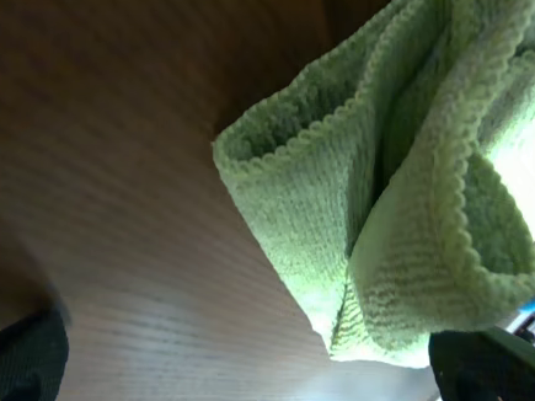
How much should the hand move in the plane perpendicular to the gripper's axis to point right at the cloth at x=432, y=117 in centimetres? Leave out the unit. Count right and down as positive.
3.6, -5.1

